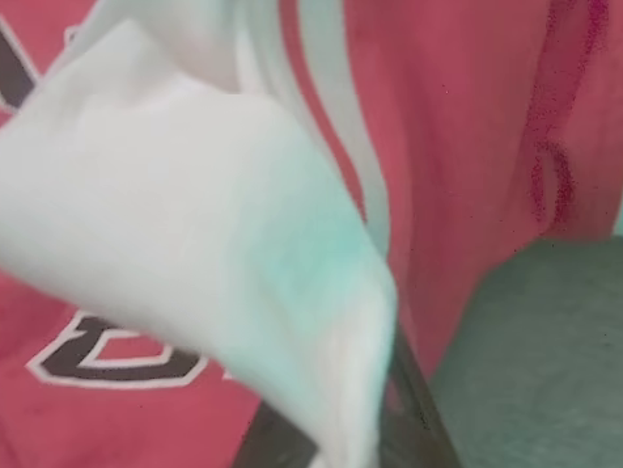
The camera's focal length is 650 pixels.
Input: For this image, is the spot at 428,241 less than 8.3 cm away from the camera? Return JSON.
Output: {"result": false}
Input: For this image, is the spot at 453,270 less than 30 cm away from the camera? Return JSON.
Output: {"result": true}
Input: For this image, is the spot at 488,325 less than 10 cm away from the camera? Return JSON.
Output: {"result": false}
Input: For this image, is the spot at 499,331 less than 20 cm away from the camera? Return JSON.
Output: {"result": true}
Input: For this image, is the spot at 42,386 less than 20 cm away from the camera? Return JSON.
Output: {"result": true}
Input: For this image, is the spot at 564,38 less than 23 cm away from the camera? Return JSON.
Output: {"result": true}
